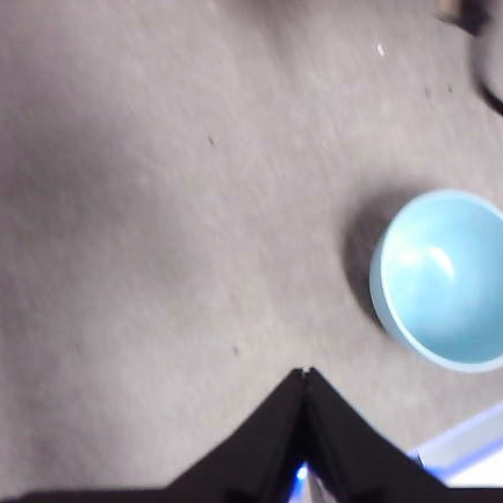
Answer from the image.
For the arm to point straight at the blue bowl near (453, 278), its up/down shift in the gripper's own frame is 7cm down.
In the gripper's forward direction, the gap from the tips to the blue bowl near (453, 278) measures 27cm.
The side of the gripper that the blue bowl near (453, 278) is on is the right.
